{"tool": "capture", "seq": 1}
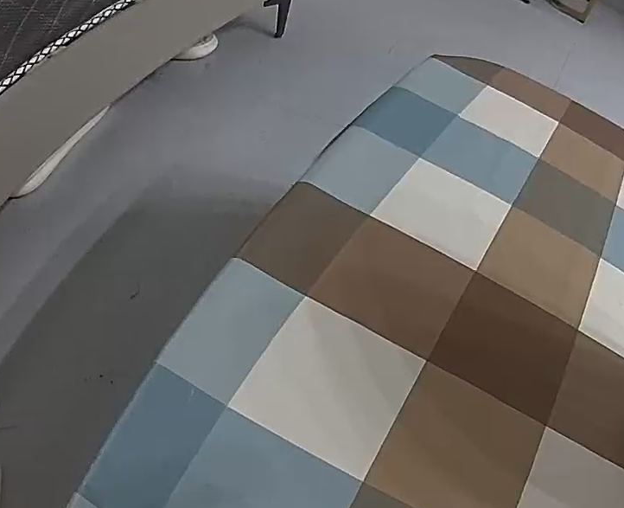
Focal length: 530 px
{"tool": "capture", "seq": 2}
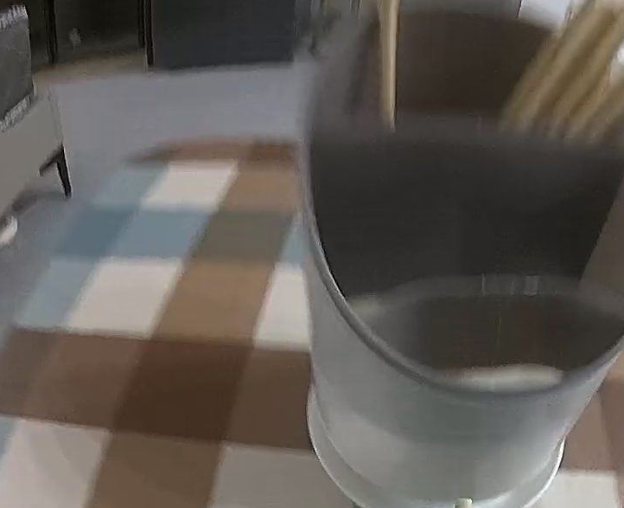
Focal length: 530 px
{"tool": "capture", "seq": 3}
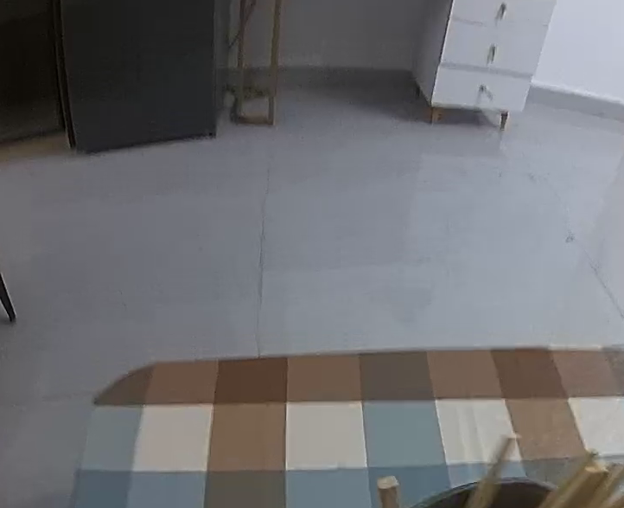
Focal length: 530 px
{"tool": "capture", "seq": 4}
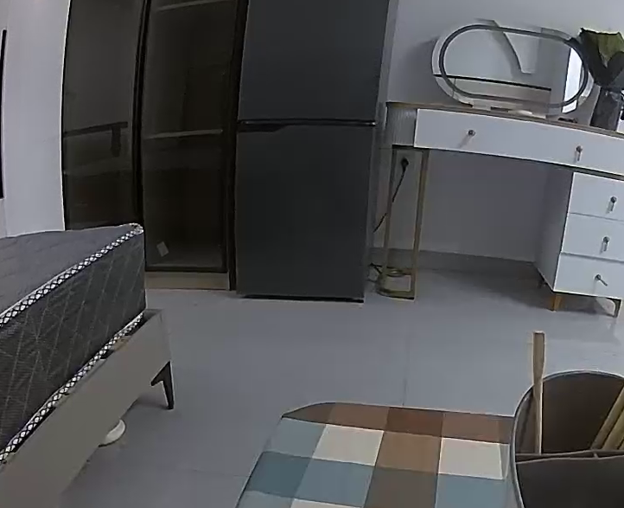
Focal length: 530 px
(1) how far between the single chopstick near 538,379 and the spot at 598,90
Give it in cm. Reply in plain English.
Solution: Estimated: 207.6 centimeters.
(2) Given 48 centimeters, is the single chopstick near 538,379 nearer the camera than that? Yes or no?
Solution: Yes
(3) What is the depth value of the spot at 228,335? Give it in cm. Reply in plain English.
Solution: About 164.2 centimeters.
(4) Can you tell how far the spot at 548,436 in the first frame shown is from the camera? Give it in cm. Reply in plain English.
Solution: Its depth is about 20.5 centimeters.
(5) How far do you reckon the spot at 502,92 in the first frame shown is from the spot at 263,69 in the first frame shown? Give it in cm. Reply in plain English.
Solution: Looks like 68.2 centimeters.
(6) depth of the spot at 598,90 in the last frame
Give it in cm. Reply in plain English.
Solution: I'd estimate 191.9 centimeters.
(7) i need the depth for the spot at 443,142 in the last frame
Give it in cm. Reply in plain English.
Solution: Close to 172.0 centimeters.
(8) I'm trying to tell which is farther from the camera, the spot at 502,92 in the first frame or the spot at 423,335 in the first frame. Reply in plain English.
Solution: The spot at 502,92 in the first frame sits farther back.
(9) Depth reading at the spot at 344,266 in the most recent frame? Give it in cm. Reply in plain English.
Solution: 186.6 centimeters, roughly.
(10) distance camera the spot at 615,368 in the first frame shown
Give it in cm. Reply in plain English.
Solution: About 23.2 centimeters.
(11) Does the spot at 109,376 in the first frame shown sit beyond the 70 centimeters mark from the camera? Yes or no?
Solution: No
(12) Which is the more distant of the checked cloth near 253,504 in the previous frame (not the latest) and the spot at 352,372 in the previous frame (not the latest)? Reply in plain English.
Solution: I'd go with the spot at 352,372 in the previous frame (not the latest).
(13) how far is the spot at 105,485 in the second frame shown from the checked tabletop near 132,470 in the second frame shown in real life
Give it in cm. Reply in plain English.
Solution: About 1.6 centimeters apart.
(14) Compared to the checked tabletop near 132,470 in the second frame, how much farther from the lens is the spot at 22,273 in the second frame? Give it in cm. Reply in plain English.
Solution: The spot at 22,273 in the second frame is farther by 68.0 centimeters.
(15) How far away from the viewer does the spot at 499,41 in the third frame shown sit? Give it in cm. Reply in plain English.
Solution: Approximately 156.5 centimeters.
